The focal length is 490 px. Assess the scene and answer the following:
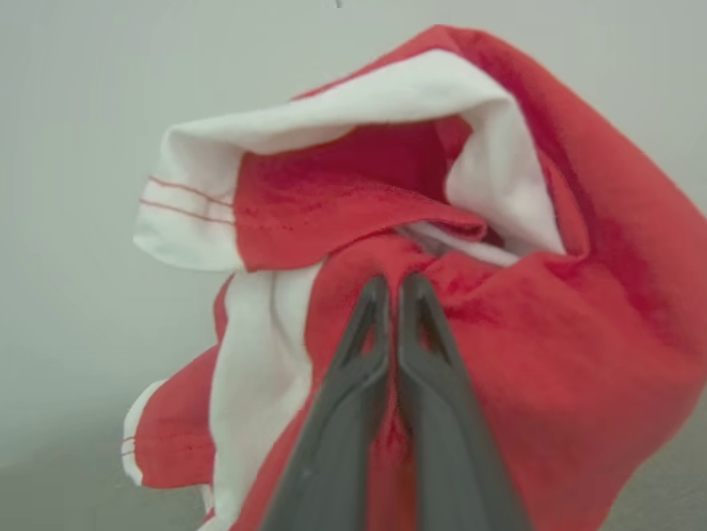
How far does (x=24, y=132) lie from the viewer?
383 millimetres

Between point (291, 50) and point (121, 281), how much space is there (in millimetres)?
250

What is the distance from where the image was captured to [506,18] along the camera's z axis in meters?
0.400

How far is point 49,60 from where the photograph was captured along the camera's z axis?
1.195 feet

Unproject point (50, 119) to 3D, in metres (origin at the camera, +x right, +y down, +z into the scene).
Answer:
(-0.228, -0.111, 0.382)

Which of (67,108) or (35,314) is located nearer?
(67,108)

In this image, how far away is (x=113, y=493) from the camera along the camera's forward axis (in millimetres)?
324

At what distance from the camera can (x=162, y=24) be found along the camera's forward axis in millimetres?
365

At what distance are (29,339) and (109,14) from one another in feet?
0.966

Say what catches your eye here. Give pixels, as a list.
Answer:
- garment (597, 329)

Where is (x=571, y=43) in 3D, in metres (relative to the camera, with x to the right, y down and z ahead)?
(0.193, -0.195, 0.418)

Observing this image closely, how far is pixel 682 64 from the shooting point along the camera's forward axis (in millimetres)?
442

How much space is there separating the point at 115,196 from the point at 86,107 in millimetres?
72

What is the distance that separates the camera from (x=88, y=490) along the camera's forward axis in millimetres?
330

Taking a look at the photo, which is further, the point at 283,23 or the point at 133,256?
the point at 133,256

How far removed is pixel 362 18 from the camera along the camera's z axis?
384 millimetres

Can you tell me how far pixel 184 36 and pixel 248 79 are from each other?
0.053m

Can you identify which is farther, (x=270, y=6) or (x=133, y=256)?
(x=133, y=256)
